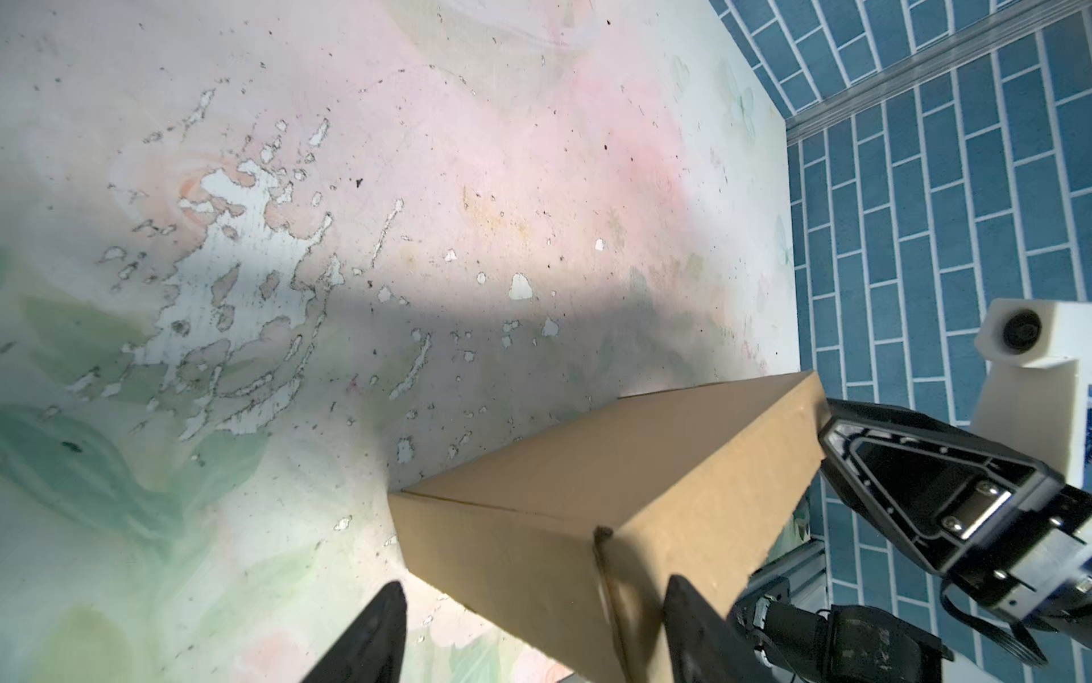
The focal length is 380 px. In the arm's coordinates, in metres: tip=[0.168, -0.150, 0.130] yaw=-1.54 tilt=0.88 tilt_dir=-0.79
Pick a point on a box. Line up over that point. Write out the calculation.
Box: at (555, 532)
Spot straight below the gripper: (356, 504)
Offset right in the picture ≈ 0.011 m
Offset up in the picture ≈ 0.012 m (measured in the arm's xy plane; from this camera angle, the point appears below the landing spot)
Picture right, in the arm's axes = (cos(yaw), sin(yaw)) = (cos(-1.54), sin(-1.54)) = (0.031, -1.000)
Picture up, in the arm's axes = (-sin(yaw), cos(yaw)) = (1.000, 0.031)
Move = offset right × picture right + offset up × picture up = 0.011 × (0.031, -1.000) + 0.012 × (1.000, 0.031) = (0.012, -0.011) m
Target = tip + move = (0.168, -0.150) + (0.012, -0.011) = (0.180, -0.161) m
Length of the move = √(0.012² + (-0.011)²) = 0.016 m
Already lined up (within 0.02 m)? 0.016 < 0.02, so yes
